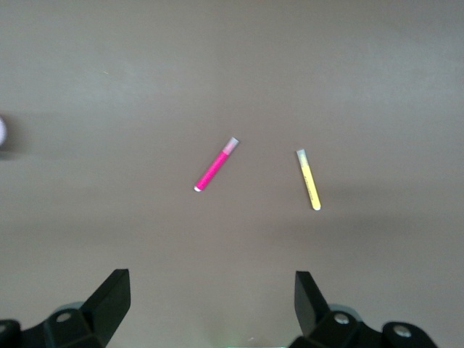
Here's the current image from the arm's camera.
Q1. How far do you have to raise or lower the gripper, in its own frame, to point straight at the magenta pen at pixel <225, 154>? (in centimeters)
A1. The TCP, moving up or down in gripper coordinates to center on the magenta pen at pixel <225, 154>, needs to go 5.5 centimeters up.

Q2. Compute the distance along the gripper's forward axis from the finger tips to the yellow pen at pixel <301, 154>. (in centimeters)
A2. The forward distance from the fingertips along the tool axis to the yellow pen at pixel <301, 154> is 41.5 centimeters.

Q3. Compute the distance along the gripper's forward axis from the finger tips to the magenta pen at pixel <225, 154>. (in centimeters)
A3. The forward distance from the fingertips along the tool axis to the magenta pen at pixel <225, 154> is 41.2 centimeters.

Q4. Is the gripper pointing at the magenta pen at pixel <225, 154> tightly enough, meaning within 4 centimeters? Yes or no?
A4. No

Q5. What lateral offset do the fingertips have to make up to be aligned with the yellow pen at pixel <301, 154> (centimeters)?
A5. The TCP must translate sideways to align with the yellow pen at pixel <301, 154>, by 15.3 centimeters to the right.

